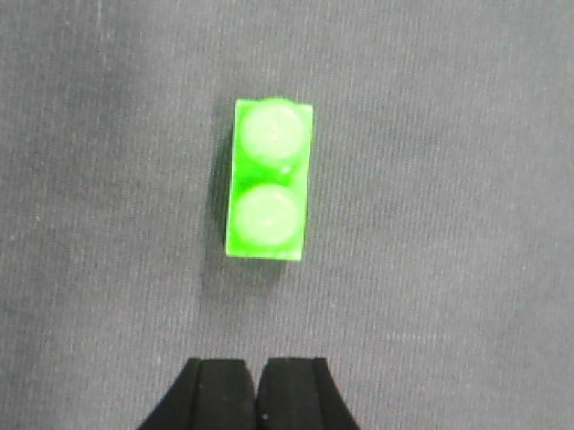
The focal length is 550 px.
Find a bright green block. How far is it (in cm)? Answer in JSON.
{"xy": [273, 127], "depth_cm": 19.9}
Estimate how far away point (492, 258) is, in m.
0.249
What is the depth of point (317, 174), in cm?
24.4
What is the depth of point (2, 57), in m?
0.226
